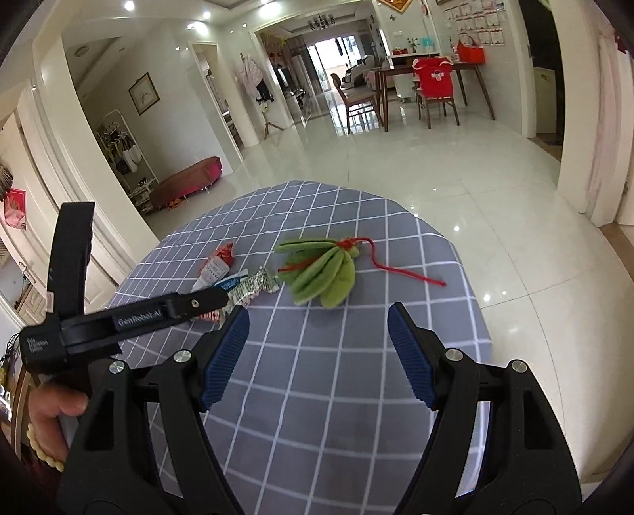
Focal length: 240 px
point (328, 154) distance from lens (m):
2.4
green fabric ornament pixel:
(321, 269)
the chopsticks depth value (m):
No chopsticks in this image.
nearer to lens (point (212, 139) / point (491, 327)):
point (491, 327)
